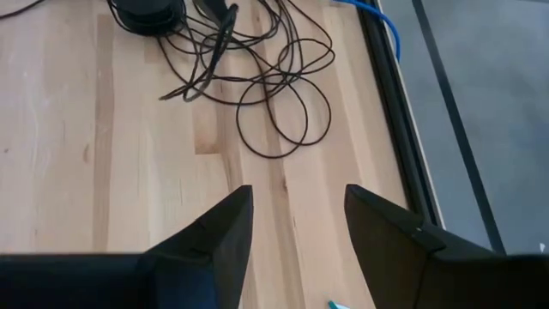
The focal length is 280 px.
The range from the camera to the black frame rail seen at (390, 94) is 333 millimetres.
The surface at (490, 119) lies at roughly 1548 millimetres from the camera.
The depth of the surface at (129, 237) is 235 millimetres.
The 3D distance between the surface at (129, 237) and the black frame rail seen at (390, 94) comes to 317 millimetres.
